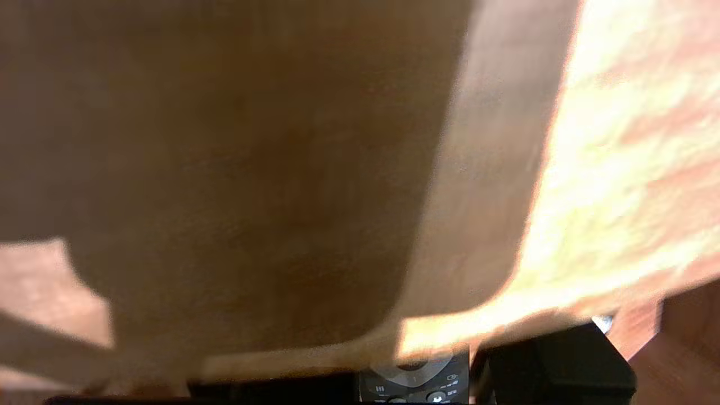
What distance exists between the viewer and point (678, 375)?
191 mm

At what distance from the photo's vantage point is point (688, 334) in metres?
0.193

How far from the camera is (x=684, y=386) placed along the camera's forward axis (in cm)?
18.7

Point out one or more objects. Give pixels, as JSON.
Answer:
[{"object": "dark grey rectangular remote control", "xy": [413, 385]}]
